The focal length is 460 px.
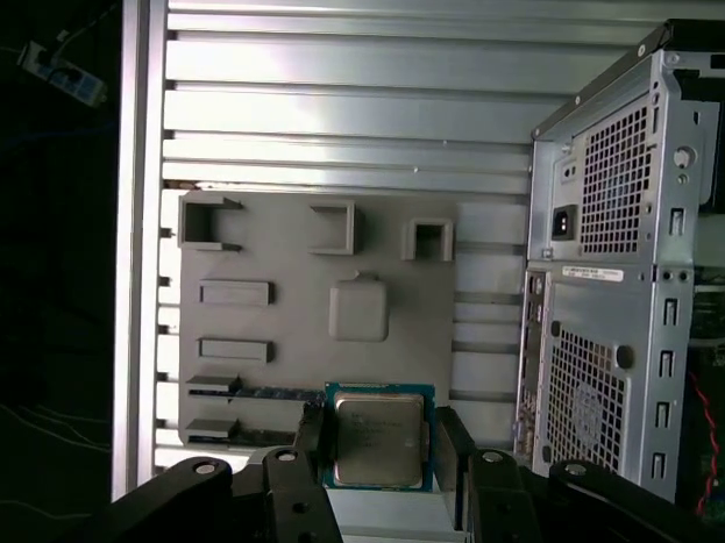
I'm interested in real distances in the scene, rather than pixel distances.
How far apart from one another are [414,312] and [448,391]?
0.225ft

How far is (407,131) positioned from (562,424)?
237 mm

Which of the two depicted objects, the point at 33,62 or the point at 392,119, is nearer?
the point at 392,119

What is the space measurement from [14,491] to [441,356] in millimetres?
1497

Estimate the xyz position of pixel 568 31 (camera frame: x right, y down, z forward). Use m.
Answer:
(0.159, -0.185, 0.356)

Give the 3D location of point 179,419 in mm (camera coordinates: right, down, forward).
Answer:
(-149, 121, 373)

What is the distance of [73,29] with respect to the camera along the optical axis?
3.943 feet

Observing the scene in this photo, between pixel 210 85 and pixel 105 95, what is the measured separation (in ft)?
3.434

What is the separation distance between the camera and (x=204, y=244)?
32.8 cm

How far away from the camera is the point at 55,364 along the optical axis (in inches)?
49.13

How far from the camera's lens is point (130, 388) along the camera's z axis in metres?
0.380

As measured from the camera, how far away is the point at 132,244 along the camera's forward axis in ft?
1.231

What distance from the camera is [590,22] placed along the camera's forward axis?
1.165 feet

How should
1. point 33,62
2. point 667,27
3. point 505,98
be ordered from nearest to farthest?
point 667,27 → point 505,98 → point 33,62

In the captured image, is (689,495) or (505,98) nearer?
(689,495)

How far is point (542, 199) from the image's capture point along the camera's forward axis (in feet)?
1.153

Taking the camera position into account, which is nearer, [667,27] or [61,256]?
[667,27]

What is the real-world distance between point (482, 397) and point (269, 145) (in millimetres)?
264

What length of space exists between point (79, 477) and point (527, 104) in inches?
57.95

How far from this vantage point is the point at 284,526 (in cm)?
8.1

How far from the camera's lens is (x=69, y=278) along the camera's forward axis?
4.035ft

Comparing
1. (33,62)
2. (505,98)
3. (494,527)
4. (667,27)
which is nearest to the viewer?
(494,527)

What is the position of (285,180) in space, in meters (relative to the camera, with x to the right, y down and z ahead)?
(-0.061, -0.073, 0.370)
